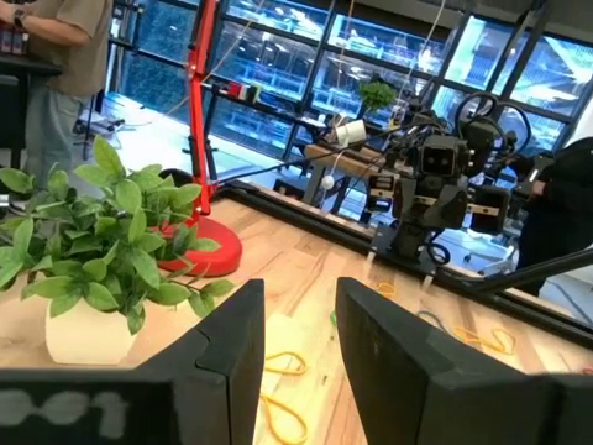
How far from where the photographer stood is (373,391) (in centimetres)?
8.1

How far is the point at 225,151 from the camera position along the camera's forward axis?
15.320ft

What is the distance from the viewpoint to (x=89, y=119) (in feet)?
12.104

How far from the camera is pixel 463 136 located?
591 millimetres

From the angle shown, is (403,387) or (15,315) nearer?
(403,387)

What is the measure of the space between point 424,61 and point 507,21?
2.615 feet

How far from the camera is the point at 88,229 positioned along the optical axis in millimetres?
269

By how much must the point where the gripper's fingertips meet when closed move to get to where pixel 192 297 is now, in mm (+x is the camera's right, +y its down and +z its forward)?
(-79, 35, 179)

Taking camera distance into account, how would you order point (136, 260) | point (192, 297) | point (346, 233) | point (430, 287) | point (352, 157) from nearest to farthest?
point (136, 260), point (192, 297), point (430, 287), point (346, 233), point (352, 157)

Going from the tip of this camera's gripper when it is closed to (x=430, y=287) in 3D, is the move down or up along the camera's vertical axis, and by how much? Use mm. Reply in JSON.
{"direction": "down", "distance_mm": 94}

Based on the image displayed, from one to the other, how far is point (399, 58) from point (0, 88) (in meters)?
3.565

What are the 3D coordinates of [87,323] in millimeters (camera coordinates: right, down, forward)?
(-151, 73, 277)

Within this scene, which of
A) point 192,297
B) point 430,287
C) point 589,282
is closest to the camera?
point 192,297

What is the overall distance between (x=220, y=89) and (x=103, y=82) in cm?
242.5

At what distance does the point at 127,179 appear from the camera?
25.0cm

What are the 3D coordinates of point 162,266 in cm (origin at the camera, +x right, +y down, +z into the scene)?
(-11.7, 3.8, 34.1)

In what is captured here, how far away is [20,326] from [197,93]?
397 mm

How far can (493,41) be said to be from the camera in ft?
13.214

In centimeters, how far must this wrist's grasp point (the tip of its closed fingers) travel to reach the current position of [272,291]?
41.3

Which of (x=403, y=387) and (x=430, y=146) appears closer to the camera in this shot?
(x=403, y=387)

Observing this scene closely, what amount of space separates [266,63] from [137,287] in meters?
4.538

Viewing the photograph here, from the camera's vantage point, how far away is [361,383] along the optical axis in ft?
0.284

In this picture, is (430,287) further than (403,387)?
Yes

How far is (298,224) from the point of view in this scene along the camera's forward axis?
79.9 centimetres

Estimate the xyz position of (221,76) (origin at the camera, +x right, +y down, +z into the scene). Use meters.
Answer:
(-0.854, -1.666, 4.516)

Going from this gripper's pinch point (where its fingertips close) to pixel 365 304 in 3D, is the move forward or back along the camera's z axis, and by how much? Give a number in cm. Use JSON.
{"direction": "back", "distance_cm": 2.2}

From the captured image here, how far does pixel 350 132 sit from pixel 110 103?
376.5cm
